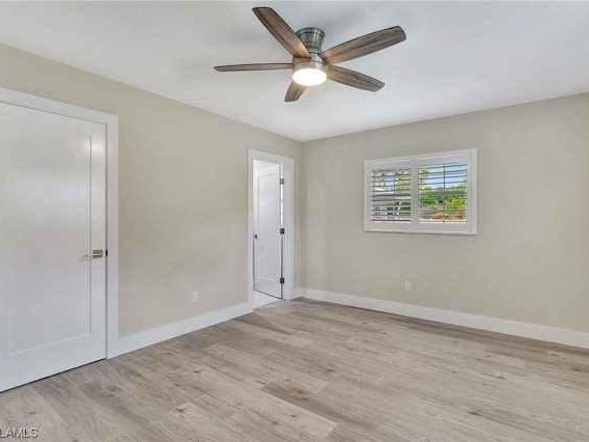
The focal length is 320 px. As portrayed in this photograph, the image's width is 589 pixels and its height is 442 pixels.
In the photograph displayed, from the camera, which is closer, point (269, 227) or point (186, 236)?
point (186, 236)

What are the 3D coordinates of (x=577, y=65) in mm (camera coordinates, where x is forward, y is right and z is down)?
(2659, 2409, -1321)

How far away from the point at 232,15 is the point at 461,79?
215 cm

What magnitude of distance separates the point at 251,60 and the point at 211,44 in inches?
14.5

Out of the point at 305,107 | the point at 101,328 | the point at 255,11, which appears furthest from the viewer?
the point at 305,107

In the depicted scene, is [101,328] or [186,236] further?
[186,236]

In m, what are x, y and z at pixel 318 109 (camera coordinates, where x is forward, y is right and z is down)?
(3.79, 0.29, -1.33)

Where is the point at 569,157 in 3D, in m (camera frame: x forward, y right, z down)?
(3.29, 2.91, -0.67)

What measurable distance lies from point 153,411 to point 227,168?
2.81m

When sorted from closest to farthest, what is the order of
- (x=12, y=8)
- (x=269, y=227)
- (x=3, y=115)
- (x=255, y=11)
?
(x=255, y=11) < (x=12, y=8) < (x=3, y=115) < (x=269, y=227)

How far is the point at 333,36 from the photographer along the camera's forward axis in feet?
7.56

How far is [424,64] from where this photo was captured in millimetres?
2680

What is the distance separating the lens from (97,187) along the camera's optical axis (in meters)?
2.99

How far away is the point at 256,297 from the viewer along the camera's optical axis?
5.44 meters

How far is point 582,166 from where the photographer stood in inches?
127

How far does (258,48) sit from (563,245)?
12.0ft

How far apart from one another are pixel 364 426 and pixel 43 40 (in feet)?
11.8

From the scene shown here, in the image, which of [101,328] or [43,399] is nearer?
[43,399]

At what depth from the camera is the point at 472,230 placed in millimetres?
3840

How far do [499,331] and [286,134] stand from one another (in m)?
3.88

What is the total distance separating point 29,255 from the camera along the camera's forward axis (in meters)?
2.63

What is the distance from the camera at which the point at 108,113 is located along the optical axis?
3.08 m

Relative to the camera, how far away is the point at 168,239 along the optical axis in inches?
140
